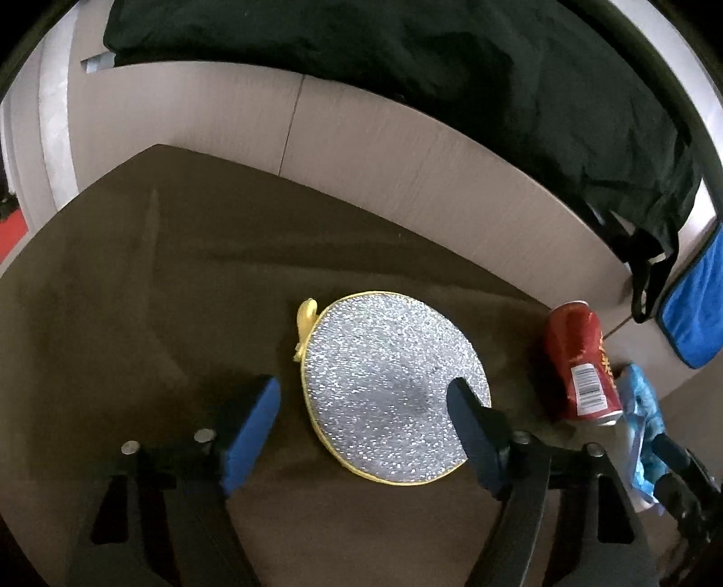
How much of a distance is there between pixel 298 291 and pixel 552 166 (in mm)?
211

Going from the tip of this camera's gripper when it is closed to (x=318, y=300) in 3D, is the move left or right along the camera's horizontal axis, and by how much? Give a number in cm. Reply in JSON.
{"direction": "left", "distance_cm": 2.5}

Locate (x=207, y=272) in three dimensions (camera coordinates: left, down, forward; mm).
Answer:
(89, -18, 142)

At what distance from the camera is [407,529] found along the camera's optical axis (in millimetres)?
96

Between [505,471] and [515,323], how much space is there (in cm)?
18.3

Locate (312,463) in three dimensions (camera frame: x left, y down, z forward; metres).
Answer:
(0.021, 0.069, 0.104)

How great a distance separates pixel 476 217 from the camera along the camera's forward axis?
220 mm

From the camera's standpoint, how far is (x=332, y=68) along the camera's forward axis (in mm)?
146

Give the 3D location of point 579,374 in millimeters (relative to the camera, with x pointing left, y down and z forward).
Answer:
(-151, 49, 145)

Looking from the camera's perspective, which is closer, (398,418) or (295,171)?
(398,418)

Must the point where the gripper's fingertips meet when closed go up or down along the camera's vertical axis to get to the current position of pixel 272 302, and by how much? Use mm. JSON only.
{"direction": "up", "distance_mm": 36}

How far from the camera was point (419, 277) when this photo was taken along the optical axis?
0.203 metres

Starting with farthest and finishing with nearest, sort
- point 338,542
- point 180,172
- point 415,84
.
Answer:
1. point 180,172
2. point 415,84
3. point 338,542

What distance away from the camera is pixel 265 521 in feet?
0.268

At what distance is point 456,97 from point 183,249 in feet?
0.678

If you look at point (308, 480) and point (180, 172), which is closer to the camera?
point (308, 480)

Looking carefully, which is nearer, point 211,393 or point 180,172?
point 211,393

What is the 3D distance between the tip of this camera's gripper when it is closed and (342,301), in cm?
4.1

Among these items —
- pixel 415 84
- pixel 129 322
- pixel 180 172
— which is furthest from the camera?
pixel 180 172

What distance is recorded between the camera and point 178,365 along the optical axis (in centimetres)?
10.7

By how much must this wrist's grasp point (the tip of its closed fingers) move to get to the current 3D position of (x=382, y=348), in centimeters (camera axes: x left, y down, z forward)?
(-1.0, -1.4, 0.1)

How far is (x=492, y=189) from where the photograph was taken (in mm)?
198

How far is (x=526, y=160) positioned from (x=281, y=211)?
19.5 cm

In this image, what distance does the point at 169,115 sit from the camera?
0.194 metres

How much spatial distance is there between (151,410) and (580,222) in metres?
0.330

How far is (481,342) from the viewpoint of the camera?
186mm

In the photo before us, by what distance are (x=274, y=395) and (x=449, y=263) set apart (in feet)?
0.600
